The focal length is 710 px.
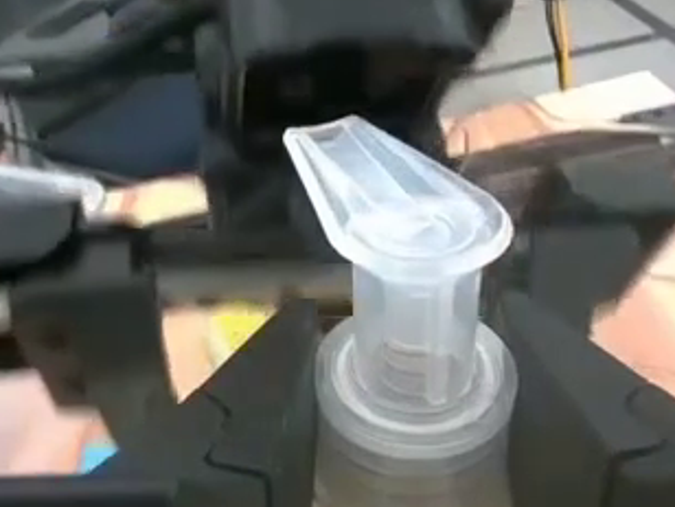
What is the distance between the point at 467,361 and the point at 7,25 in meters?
1.605

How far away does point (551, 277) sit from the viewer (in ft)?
0.541

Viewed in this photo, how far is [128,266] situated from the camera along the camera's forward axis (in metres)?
0.152

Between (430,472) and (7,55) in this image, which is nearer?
(430,472)

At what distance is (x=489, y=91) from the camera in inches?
102.67

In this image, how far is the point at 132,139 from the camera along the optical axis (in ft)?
5.000

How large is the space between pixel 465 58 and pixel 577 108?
62.5 cm

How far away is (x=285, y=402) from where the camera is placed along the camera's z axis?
0.236 ft

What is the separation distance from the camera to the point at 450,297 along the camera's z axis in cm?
8.2

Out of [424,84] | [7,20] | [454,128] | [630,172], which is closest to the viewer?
[424,84]

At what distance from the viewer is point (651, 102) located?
2.266 feet

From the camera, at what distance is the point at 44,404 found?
472mm

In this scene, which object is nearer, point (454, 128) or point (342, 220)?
point (342, 220)

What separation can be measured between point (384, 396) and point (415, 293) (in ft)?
0.050

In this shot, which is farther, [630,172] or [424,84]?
[630,172]

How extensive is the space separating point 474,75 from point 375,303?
270.7 centimetres

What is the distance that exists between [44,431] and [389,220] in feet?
1.491

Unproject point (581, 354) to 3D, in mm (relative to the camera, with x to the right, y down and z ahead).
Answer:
(29, 12, 85)

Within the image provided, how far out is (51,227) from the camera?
152 mm

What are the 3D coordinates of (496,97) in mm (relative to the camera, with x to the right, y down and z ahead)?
(575, -564, 2549)

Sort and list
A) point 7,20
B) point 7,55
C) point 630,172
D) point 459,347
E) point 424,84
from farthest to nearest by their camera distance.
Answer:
point 7,20 > point 7,55 > point 630,172 > point 424,84 > point 459,347

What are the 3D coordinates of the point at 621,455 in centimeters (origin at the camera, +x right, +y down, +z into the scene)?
(2.5, 1.7, 6.3)

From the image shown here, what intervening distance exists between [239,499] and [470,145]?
665mm
